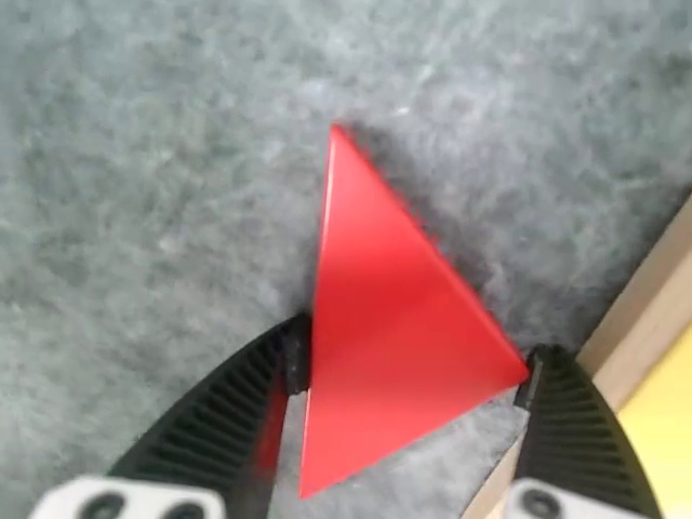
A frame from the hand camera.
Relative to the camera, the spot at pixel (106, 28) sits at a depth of 87 mm.
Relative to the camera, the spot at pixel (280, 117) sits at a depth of 94 mm.
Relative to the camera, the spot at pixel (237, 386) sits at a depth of 99 mm.
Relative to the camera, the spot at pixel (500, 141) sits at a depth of 95 mm.
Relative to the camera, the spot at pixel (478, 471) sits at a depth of 135 mm.
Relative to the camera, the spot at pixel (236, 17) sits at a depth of 85 mm.
